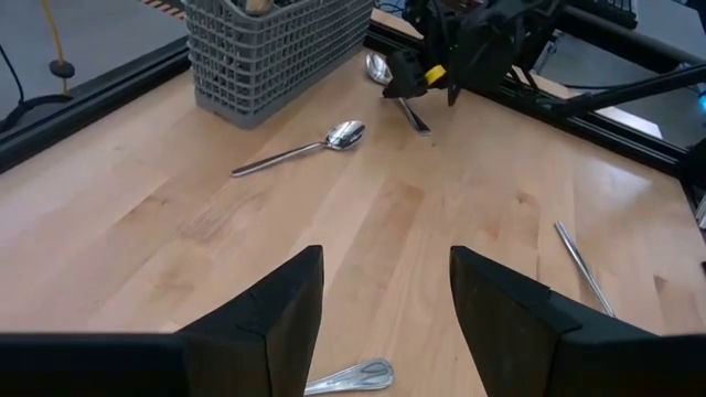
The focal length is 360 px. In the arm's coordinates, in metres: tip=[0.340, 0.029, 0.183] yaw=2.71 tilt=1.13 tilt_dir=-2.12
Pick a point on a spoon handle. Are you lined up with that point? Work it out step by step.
Spoon handle: at (268, 161)
Going straight down, the gripper lands: below the image
Offset right in the image ~ -0.066 m
Offset up in the image ~ 0.244 m
Image right, in the arm's axes = (cos(yaw), sin(yaw)) = (cos(2.71), sin(2.71)) = (-0.908, 0.418)
Image up, in the arm's axes = (-sin(yaw), cos(yaw)) = (-0.418, -0.908)
Move = offset right * image right + offset up * image up = -0.066 * (-0.908, 0.418) + 0.244 * (-0.418, -0.908) = (-0.042, -0.249) m
Target = tip + move = (0.340, 0.029) + (-0.042, -0.249) = (0.298, -0.220) m
Length of the move = sqrt((-0.042)**2 + (-0.249)**2) = 0.253 m
Lined up (within 0.02 m)? 0.253 >= 0.02, so no
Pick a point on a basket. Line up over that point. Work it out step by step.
Basket: at (260, 56)
Going straight down, the gripper lands: below the image
Offset right in the image ~ -0.088 m
Offset up in the image ~ 0.299 m
Image right, in the arm's axes = (cos(yaw), sin(yaw)) = (cos(2.71), sin(2.71)) = (-0.908, 0.418)
Image up, in the arm's axes = (-sin(yaw), cos(yaw)) = (-0.418, -0.908)
Move = offset right * image right + offset up * image up = -0.088 * (-0.908, 0.418) + 0.299 * (-0.418, -0.908) = (-0.045, -0.308) m
Target = tip + move = (0.340, 0.029) + (-0.045, -0.308) = (0.295, -0.279) m
Length of the move = sqrt((-0.045)**2 + (-0.308)**2) = 0.311 m
Already lined up (within 0.02 m)? 0.311 >= 0.02, so no
